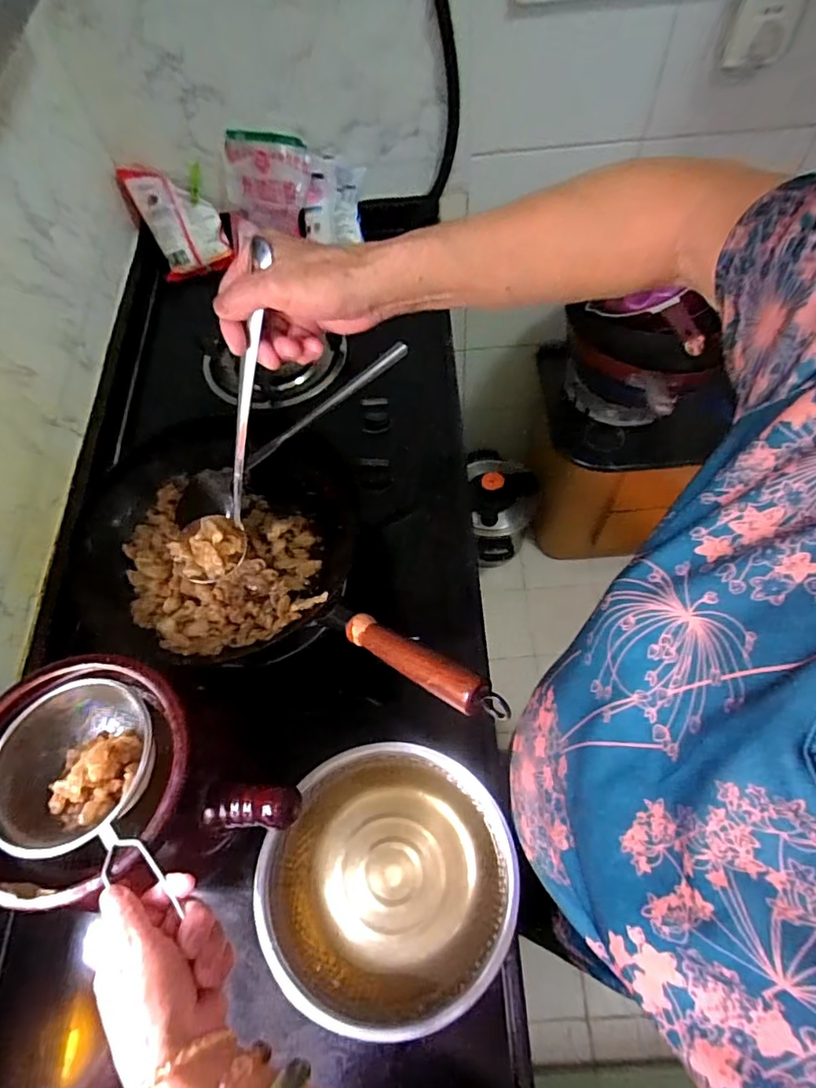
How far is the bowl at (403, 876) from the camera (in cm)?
53.1
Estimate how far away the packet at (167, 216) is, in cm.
101.5
